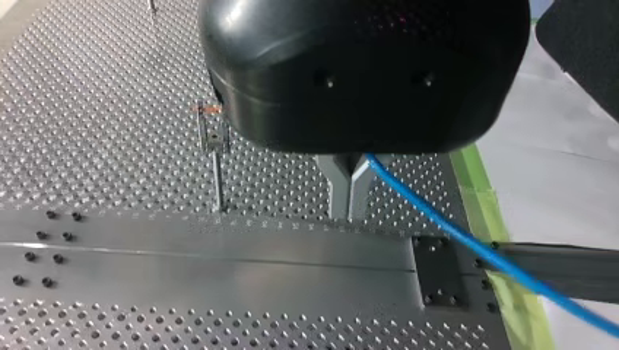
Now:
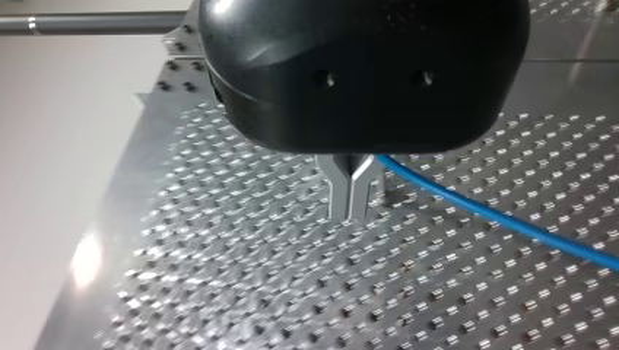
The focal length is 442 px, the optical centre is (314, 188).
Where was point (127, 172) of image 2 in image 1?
out of view
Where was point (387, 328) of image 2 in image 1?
out of view
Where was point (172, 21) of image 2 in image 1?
out of view
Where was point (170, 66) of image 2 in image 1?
out of view
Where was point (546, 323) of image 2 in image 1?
out of view
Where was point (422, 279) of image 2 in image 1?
out of view
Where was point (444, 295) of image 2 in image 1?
out of view
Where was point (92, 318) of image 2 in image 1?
out of view
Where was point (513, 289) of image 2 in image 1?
out of view
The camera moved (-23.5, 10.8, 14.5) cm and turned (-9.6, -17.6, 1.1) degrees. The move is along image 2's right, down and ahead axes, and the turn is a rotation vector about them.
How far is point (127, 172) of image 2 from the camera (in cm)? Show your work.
Same point in image 1: out of view, so can't triangulate
Depth by eye ≈ 41.7 cm
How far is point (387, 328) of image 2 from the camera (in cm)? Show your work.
Same point in image 1: out of view, so can't triangulate
Depth by eye ≈ 30.6 cm
